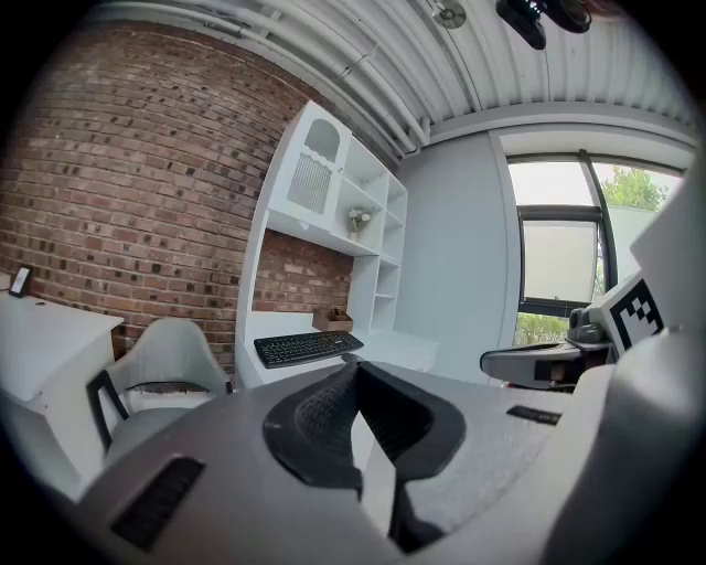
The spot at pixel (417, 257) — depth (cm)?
135.6 cm.
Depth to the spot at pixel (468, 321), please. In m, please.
1.053 m.
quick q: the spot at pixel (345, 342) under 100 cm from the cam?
Yes.
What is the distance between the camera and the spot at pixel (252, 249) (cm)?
59.7 cm.
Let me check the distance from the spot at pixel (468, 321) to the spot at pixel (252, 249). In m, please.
1.375 m.
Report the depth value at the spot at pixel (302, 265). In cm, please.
101.4 cm.
